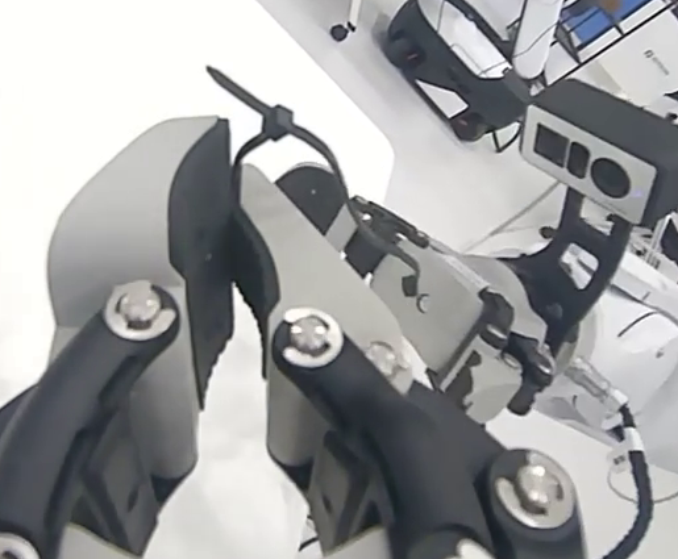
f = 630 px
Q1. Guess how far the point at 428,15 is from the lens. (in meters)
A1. It's 2.505 m away.

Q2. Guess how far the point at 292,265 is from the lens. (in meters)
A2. It's 0.104 m away.

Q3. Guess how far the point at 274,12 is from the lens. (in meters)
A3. It's 2.219 m away.

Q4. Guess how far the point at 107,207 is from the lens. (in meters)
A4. It's 0.090 m away.

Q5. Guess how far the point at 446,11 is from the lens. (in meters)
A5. It's 2.542 m away.

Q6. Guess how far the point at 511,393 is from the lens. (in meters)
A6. It's 0.295 m away.

